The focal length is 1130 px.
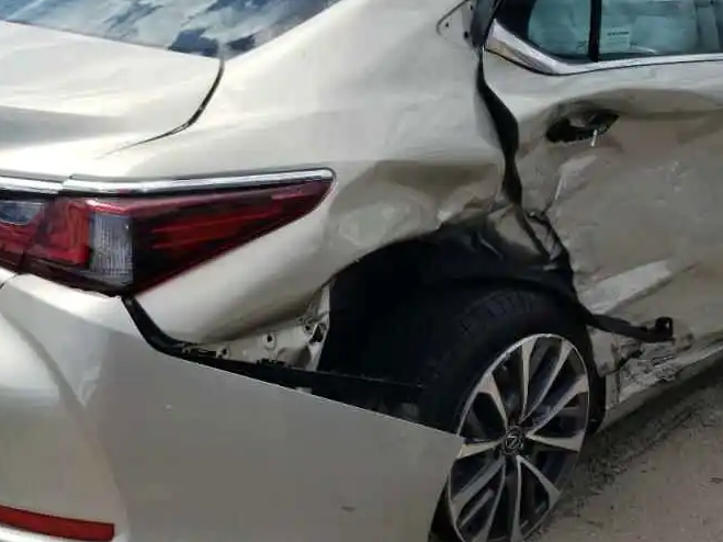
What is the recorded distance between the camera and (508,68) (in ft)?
8.43

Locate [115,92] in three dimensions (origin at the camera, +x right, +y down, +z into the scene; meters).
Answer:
(-0.46, -0.33, 2.08)

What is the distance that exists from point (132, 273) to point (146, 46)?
0.67m

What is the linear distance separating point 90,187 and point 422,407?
88 centimetres

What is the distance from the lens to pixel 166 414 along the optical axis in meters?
1.90

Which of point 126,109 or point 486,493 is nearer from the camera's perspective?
point 126,109

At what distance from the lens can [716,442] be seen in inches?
140

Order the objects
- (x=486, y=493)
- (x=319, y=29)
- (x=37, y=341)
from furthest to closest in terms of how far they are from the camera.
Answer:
(x=486, y=493) > (x=319, y=29) > (x=37, y=341)

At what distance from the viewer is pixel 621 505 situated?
318 cm

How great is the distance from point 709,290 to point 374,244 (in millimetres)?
1476

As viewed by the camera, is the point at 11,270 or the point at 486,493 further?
the point at 486,493

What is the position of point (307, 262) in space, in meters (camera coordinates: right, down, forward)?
(-0.10, -0.02, 2.07)

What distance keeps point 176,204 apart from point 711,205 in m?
1.82

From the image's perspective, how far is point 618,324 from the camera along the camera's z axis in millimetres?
3015

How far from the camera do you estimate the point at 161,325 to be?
74.3 inches

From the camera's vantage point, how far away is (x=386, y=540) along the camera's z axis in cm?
222

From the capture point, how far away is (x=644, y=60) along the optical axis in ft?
9.74

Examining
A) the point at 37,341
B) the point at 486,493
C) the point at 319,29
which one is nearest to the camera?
the point at 37,341

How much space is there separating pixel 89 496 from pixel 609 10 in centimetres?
183

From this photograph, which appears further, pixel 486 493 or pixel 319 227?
pixel 486 493

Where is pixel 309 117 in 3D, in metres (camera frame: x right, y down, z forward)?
(-0.10, -0.29, 2.14)

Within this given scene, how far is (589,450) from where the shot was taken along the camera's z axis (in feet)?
11.4

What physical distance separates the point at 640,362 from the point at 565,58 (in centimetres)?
93
